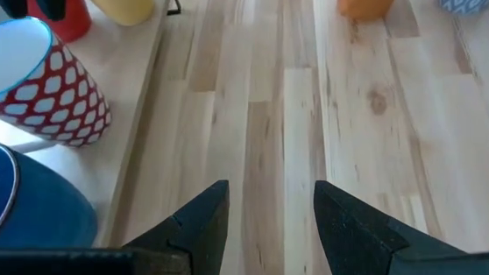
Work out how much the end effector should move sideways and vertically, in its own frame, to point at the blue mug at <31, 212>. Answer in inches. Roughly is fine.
left 6 inches; down 2 inches

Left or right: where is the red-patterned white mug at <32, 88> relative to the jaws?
left

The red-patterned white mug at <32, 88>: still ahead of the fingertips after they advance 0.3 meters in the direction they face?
no

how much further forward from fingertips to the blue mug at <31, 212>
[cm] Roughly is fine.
5 centimeters

